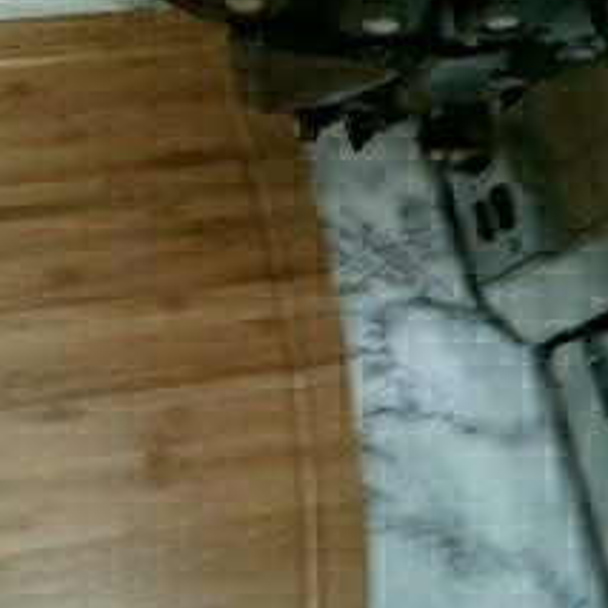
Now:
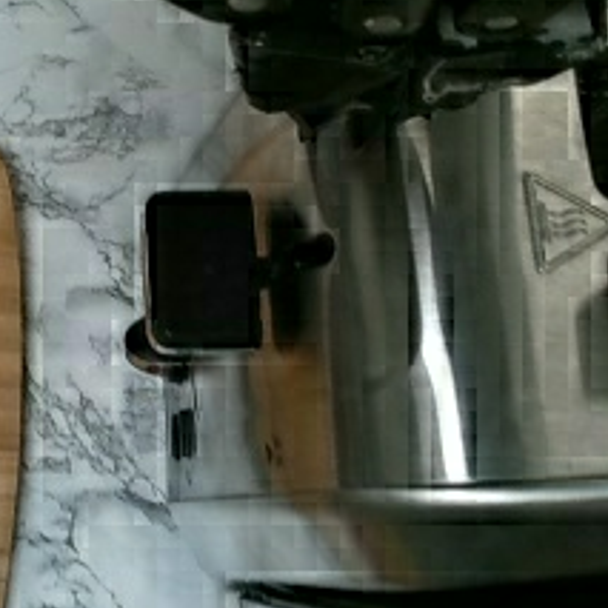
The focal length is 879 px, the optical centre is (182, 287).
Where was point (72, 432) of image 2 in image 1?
[362, 256]
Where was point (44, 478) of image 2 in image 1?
[348, 299]
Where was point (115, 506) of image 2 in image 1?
[416, 312]
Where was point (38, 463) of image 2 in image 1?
[340, 288]
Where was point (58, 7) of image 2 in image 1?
out of view
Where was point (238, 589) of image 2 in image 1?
[576, 339]
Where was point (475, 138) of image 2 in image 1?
out of view
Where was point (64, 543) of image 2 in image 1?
[381, 351]
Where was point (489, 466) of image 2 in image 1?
out of view
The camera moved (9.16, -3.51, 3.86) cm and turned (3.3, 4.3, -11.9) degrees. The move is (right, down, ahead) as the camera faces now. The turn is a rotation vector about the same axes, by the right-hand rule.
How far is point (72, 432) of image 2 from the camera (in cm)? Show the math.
In image 1: (362, 256)
Lens distortion: small
Without the rotation = (362, 256) rotated by (-3.3, -4.3, 11.9) degrees = (292, 337)
Shift in x = 292 - 72 = 220 px
Pixels from centre = 292 - 182 = 110 px
Depth = (focal length * move right - pixels from centre * move ahead) / shift = (879 * 9.16 - 110 * 3.86) / 220 = (8051.64 - 424.6) / 220 = 7627.04 / 220 = 34.7 cm
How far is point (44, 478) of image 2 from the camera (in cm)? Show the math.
In image 1: (348, 299)
Lens distortion: small
Without the rotation = (348, 299) rotated by (-3.3, -4.3, 11.9) degrees = (270, 376)
Shift in x = 270 - 44 = 226 px
Pixels from centre = 270 - 182 = 88 px
Depth = (focal length * move right - pixels from centre * move ahead) / shift = (879 * 9.16 - 88 * 3.86) / 226 = (8051.64 - 339.68) / 226 = 7711.96 / 226 = 34.1 cm
